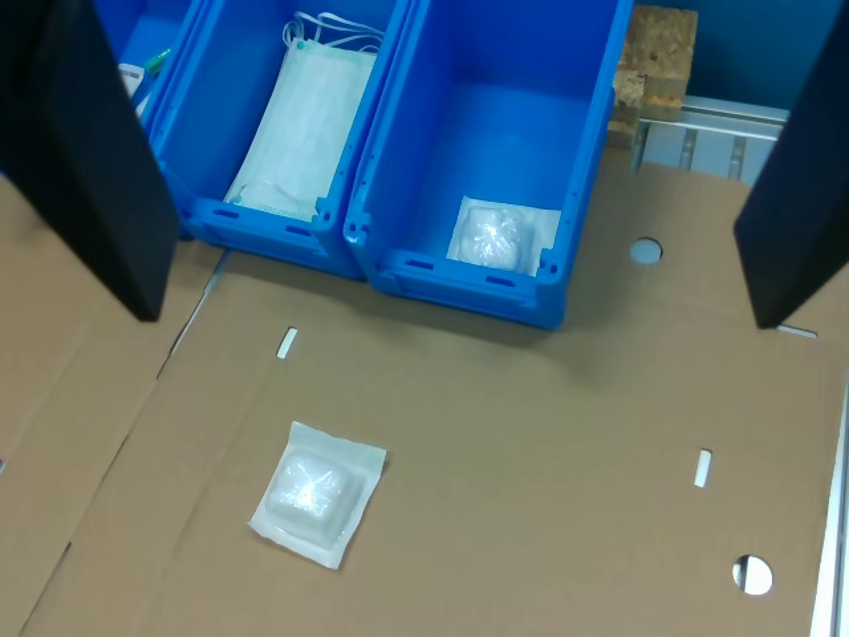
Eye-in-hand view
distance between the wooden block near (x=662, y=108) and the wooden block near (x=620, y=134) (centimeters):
4.9
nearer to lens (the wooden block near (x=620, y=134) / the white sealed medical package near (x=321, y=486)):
white sealed medical package
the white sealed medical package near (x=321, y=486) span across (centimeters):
6.5
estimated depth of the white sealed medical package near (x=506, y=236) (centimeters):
61.6
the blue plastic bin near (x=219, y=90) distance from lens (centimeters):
63.9
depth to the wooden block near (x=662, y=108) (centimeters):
70.0
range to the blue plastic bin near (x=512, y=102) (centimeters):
68.8
